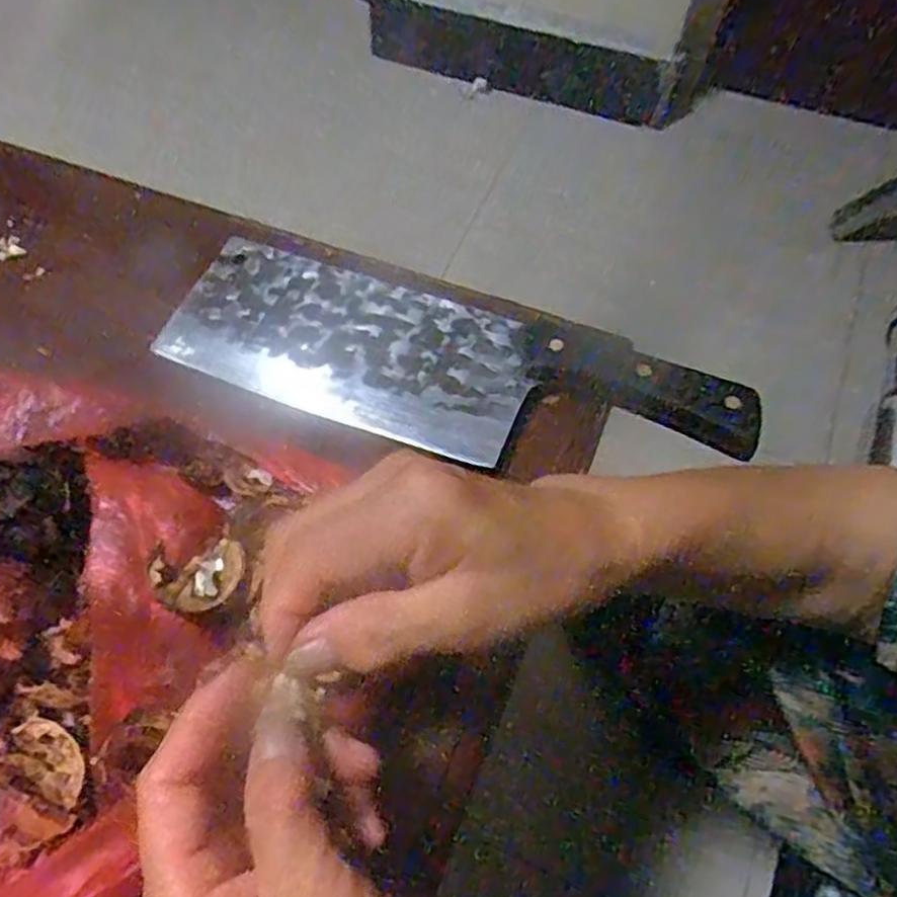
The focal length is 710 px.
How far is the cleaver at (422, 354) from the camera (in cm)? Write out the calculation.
Edges: (179, 303), (751, 459)
Actual span ≈ 30.5 cm
Span in the image = sqrt((751 - 179)^2 + (459 - 303)^2) = 593 px
Distance = focal length * actual span / span in the image = 710 * 30.5 / 593 = 36.5 cm
